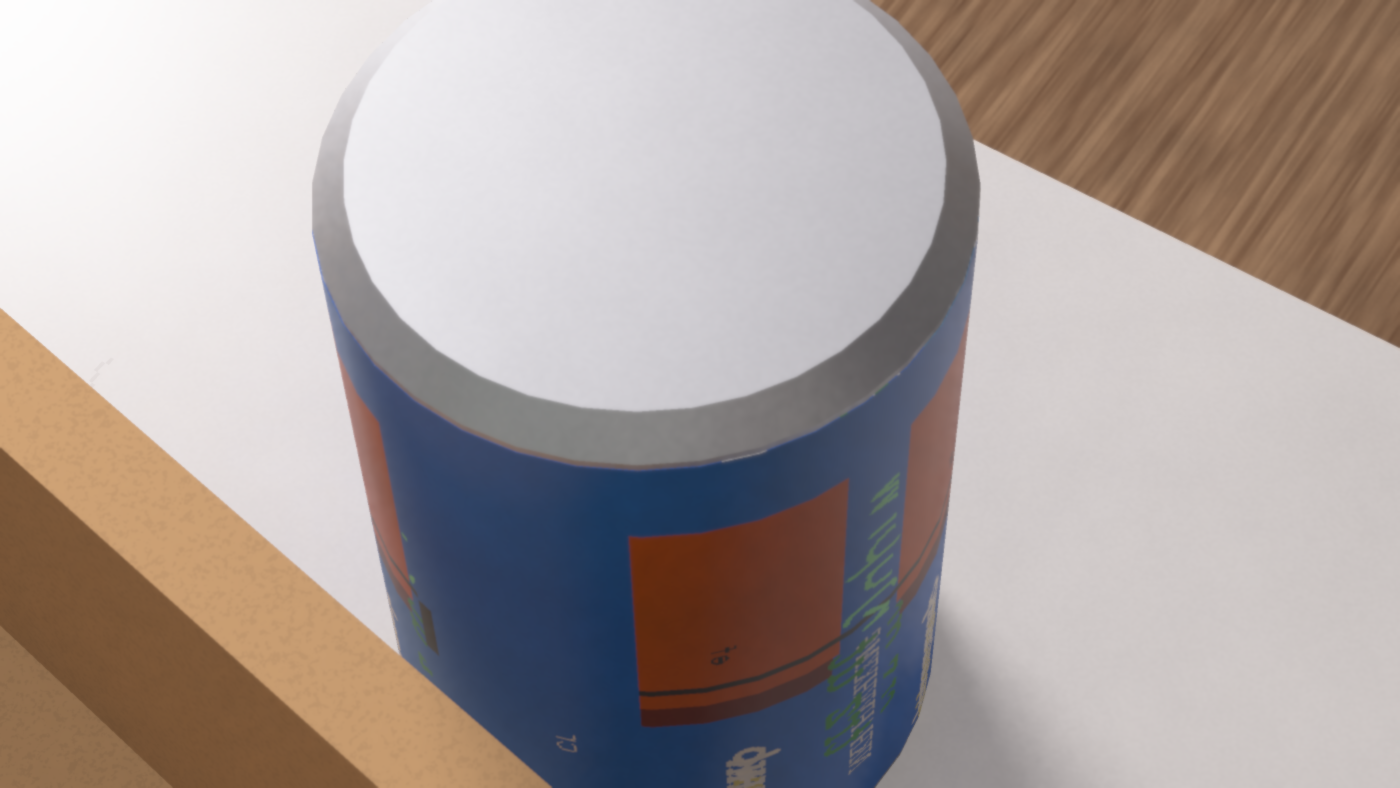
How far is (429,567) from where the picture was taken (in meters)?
0.34

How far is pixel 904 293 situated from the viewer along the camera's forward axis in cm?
30.7

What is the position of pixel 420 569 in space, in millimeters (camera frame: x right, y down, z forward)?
(-33, 21, 341)

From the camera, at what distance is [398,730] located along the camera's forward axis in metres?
0.32

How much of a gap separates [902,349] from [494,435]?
1.73 inches

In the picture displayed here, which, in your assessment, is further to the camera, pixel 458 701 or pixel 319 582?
pixel 319 582

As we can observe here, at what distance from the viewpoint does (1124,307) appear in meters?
0.44

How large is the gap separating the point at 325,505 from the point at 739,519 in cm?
12.6

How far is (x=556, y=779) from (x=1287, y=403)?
0.13 metres

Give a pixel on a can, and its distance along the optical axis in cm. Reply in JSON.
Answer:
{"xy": [657, 374], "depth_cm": 30.1}

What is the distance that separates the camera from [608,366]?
0.990 feet

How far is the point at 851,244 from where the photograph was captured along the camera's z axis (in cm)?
31.0

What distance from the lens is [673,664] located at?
335 millimetres

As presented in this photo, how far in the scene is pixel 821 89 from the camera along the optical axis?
0.32 metres

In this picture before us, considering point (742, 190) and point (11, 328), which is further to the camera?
point (11, 328)

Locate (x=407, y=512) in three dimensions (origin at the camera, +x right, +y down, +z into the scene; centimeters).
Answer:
(-3.3, 1.4, 33.2)

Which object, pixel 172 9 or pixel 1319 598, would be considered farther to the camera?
pixel 172 9

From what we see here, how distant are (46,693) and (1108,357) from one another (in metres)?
0.16
